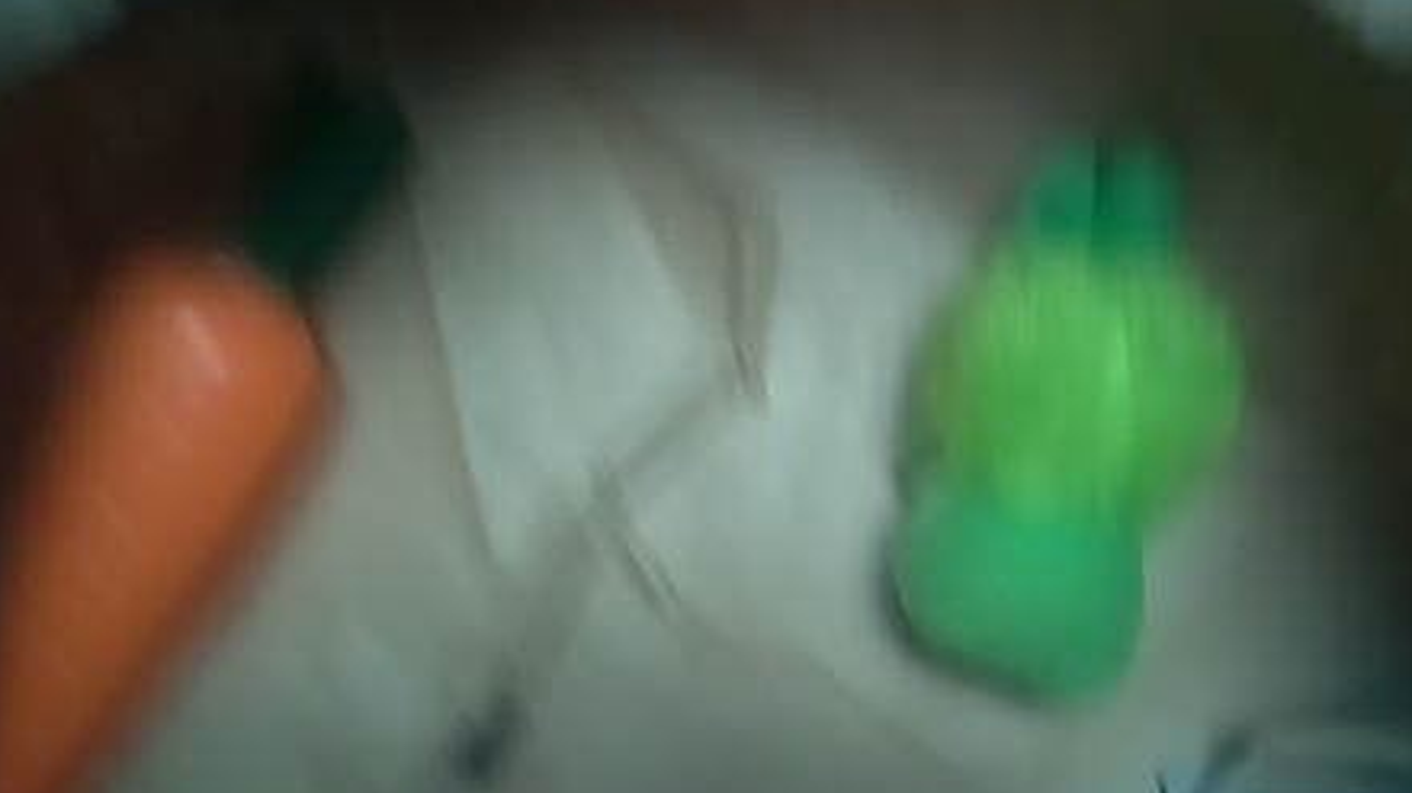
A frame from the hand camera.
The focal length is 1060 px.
1. Along the viewing direction, how far away is the orange plastic carrot seen at (194,393)? Tell me briefly.
14.2 cm, roughly.
2. Measure the fuzzy green plush toy seen at (1086,377) for me, longest side. Answer in a sentence.
I make the fuzzy green plush toy seen at (1086,377) about 7.2 cm.
3. From this photo, how wide is the fuzzy green plush toy seen at (1086,377)? Tell me briefly.
Around 4.1 cm across.
4. Along the viewing direction, how far away is the fuzzy green plush toy seen at (1086,377)? Answer in a sentence.
The depth is 13.3 cm.
